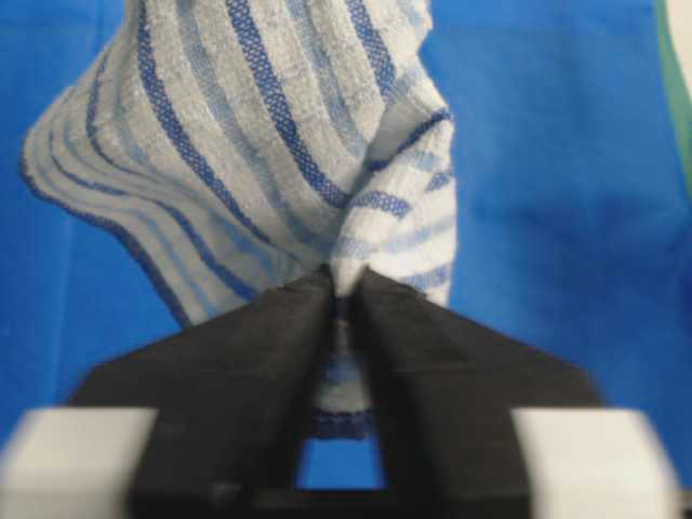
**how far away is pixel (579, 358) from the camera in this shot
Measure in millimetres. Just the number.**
97

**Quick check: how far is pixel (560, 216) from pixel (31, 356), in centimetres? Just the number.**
45.7

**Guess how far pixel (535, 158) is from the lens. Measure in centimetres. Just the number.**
62.7

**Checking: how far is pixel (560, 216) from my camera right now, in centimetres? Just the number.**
60.7

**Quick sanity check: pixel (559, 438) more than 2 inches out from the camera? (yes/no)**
Yes.

